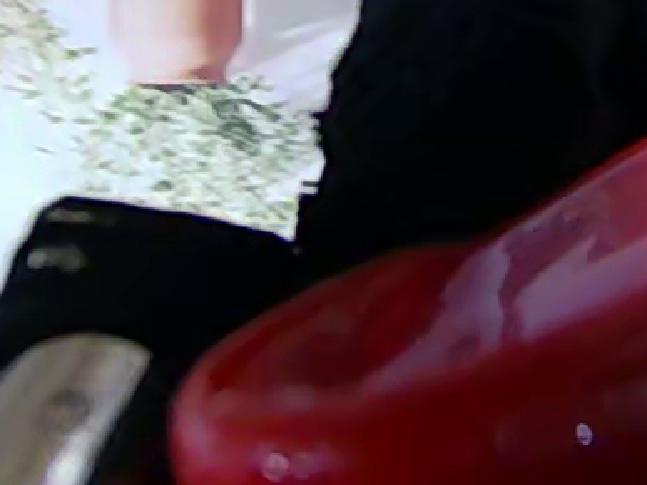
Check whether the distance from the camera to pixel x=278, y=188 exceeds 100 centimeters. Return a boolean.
false
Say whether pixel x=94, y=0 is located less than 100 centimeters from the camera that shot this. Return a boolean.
true
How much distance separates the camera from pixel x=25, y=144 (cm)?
The camera is 63.7 centimeters from pixel x=25, y=144.
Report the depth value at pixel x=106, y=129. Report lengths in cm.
Looks like 63.6 centimeters.
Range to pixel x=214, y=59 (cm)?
It's 62.9 centimeters away.
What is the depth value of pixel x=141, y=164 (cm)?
63.9 centimeters or so.
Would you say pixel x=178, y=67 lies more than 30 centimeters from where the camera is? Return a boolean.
true
